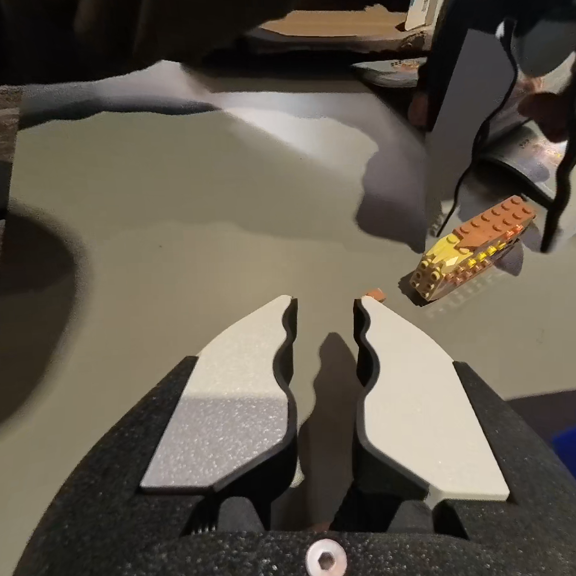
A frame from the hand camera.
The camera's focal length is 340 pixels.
Question: Is the spot at pixel 10,273 further away from the camera than the spot at pixel 519,37? True or false?
Answer: true

Question: Is the spot at pixel 441,221 further away from the camera than the spot at pixel 73,14? True or false?
Answer: false

Question: Is the spot at pixel 300,6 further away from the camera than the spot at pixel 58,355? True or false?
Answer: true

Question: Estimate how far from the lens the spot at pixel 217,402 is. In cm, please. Don't use digits.
Answer: eight centimetres

Question: If you measured straight from the spot at pixel 441,221 to the spot at pixel 300,6 with a ruler, what would you get (cm)? Don't use digits.
Answer: thirty-six centimetres

